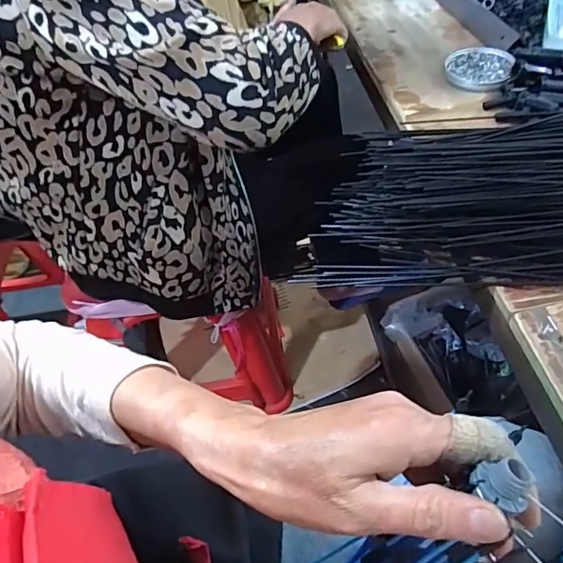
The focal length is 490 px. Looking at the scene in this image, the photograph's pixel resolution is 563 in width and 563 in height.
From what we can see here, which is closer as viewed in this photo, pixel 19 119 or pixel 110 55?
pixel 110 55

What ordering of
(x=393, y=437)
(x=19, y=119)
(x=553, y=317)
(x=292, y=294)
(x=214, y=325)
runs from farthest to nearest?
(x=292, y=294) > (x=214, y=325) > (x=19, y=119) > (x=553, y=317) > (x=393, y=437)

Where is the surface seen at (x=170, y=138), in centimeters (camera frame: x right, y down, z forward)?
(-13.8, -18.0, 62.1)

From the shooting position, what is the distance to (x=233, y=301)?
0.804 metres

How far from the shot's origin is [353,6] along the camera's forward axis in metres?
0.799

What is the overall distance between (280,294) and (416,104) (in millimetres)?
804

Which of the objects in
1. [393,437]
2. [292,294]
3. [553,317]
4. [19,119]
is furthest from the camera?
[292,294]

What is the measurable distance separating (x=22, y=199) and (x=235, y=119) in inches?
13.99

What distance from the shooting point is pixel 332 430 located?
0.228 m

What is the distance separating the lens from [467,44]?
67.5 cm

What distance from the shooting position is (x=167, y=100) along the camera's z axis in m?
0.486

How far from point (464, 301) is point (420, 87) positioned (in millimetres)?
545

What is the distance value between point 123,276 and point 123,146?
0.665 feet

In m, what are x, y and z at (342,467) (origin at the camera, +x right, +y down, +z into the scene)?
(0.027, 0.083, 0.215)

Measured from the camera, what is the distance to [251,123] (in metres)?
0.474

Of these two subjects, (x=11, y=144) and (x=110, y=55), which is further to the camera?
(x=11, y=144)

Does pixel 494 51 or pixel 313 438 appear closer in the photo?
pixel 313 438

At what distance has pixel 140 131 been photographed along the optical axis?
0.618m

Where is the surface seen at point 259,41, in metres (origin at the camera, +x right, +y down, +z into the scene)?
(-0.021, -0.238, 0.487)

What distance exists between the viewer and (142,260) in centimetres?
70.7

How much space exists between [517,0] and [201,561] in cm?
82.7

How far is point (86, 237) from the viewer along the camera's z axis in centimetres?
69.8

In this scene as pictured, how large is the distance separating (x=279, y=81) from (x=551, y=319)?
0.339 m
